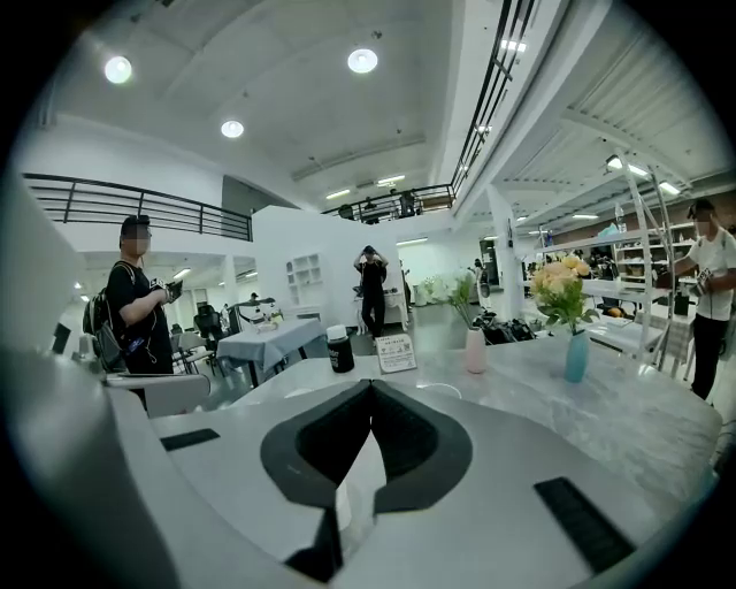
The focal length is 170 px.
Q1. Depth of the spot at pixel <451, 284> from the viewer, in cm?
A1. About 40 cm from the camera.

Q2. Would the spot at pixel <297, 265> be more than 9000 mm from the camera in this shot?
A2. no

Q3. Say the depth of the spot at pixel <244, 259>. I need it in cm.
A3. Looks like 398 cm.

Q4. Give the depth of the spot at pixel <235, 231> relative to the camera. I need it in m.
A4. I'd say 3.73 m.

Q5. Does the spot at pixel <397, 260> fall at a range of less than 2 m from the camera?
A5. no

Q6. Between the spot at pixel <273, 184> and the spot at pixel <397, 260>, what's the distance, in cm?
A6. About 513 cm.

